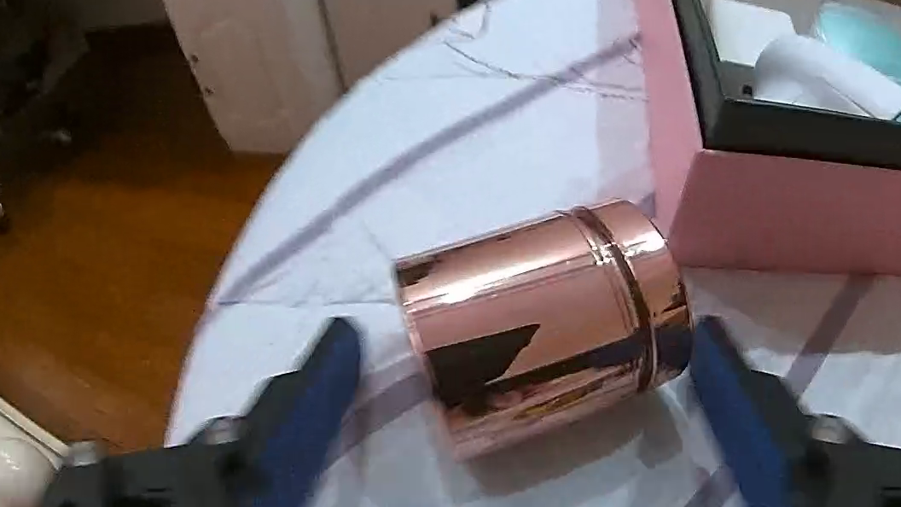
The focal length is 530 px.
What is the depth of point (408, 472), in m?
0.103
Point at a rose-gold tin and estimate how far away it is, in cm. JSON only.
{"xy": [543, 322], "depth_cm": 8.8}
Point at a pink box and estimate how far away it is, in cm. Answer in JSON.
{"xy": [757, 187], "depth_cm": 11.8}
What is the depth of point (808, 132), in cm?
10.6
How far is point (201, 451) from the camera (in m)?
0.063
